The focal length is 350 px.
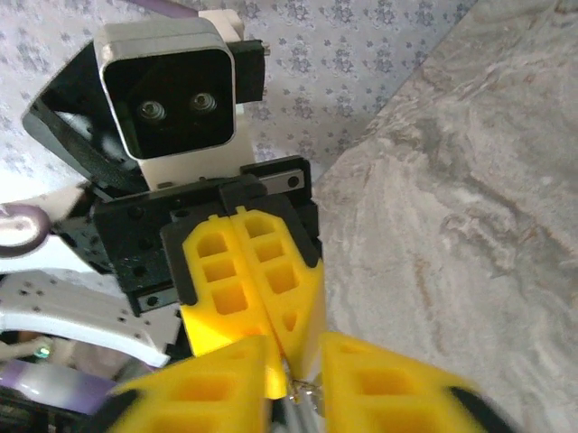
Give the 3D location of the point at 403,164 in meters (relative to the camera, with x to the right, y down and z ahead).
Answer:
(0.171, -0.078, 0.535)

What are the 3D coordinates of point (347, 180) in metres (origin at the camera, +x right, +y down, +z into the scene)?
(0.099, -0.062, 0.622)

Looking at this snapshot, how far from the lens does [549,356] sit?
28.0 cm

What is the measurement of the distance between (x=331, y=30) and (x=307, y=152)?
0.23 meters

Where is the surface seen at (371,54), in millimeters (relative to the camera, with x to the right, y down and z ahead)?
(154, -309, 671)

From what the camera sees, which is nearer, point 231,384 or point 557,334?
point 231,384

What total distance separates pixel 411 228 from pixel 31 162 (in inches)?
24.47

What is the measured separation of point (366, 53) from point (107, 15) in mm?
445

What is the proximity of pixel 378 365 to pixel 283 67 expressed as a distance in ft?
2.11

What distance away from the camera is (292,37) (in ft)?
2.04

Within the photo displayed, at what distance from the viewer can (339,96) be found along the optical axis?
2.268ft

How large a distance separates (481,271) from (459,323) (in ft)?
0.19

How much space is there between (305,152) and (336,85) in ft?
0.47

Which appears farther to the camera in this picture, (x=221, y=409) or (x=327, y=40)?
(x=327, y=40)

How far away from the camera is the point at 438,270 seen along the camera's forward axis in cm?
39.6

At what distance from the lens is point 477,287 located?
0.35 metres

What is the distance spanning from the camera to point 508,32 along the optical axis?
0.52 metres

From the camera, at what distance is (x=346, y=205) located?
0.59 meters

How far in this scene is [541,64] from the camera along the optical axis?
1.451ft

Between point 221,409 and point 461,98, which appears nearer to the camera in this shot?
point 221,409

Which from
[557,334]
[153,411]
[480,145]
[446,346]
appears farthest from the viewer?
[480,145]

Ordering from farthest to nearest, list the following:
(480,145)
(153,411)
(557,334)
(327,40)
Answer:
1. (327,40)
2. (480,145)
3. (557,334)
4. (153,411)

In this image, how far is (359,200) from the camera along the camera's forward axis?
1.855 ft
